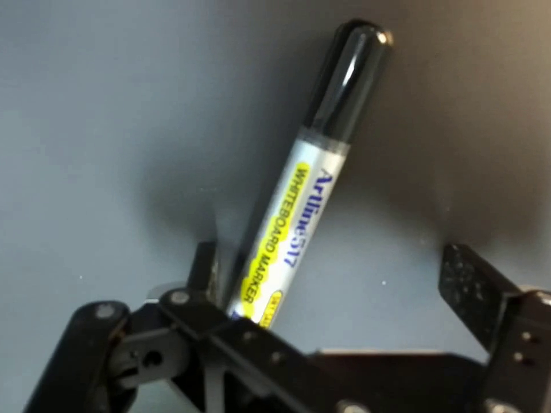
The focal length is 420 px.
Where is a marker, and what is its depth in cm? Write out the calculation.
Location: (308, 183)
Opposite edges: (285, 162), (335, 182)
Apparent size = sqrt((335 - 285)^2 + (182 - 162)^2) = 54 px
Physical size: about 1.9 cm
Depth = focal length * physical size / apparent size = 420 * 1.9 / 54 = 14.8 cm
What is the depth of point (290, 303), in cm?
17.3
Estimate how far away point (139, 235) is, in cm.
16.8
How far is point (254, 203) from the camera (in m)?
0.161
